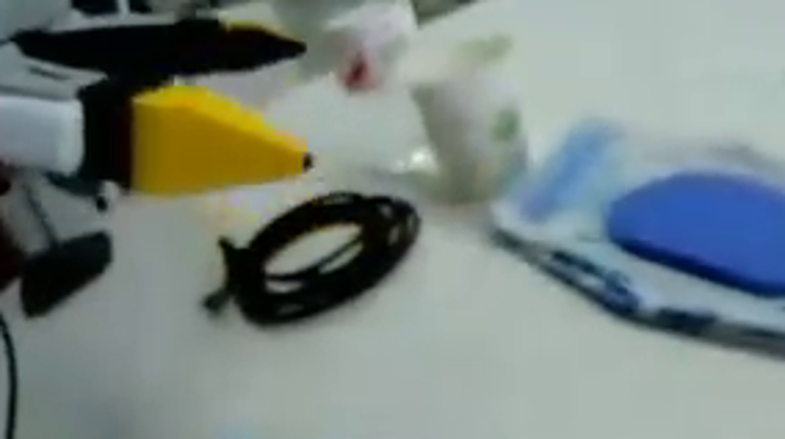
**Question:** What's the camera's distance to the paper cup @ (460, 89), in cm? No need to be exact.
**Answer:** Approximately 29 cm.

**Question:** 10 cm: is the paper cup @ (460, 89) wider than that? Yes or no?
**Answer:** No.

